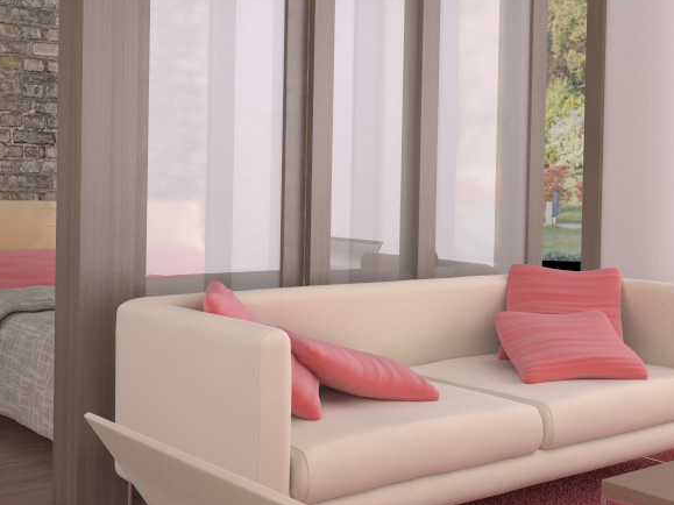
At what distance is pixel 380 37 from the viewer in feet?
14.0

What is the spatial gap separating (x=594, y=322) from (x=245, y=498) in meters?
2.94

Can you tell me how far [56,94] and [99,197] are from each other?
3.10 m

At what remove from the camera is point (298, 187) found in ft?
13.5

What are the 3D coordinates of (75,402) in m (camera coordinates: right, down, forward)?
(-0.88, 0.50, 3.50)

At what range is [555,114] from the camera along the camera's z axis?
21.6 ft

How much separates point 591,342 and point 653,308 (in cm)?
48

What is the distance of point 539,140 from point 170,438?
2512 millimetres

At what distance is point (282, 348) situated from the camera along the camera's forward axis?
2.72 m

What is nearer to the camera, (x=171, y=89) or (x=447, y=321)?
(x=171, y=89)

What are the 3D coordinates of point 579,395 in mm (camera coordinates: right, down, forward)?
(824, 484, 3527)

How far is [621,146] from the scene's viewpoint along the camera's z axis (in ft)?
19.0

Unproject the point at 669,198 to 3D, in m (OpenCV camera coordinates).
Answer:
(1.81, -0.29, 5.57)

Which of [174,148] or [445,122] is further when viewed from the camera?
[445,122]

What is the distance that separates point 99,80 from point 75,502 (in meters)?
1.41

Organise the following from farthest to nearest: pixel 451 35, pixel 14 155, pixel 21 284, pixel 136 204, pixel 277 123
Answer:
pixel 14 155 > pixel 21 284 > pixel 451 35 > pixel 277 123 > pixel 136 204

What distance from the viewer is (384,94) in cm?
432

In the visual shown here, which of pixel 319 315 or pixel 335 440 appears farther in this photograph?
pixel 319 315

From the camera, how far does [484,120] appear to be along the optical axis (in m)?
4.63

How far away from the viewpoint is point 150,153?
371 centimetres

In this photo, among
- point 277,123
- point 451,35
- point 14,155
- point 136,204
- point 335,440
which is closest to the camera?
point 335,440

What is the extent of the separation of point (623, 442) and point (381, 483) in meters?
1.13

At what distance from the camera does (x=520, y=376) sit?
3.75 meters
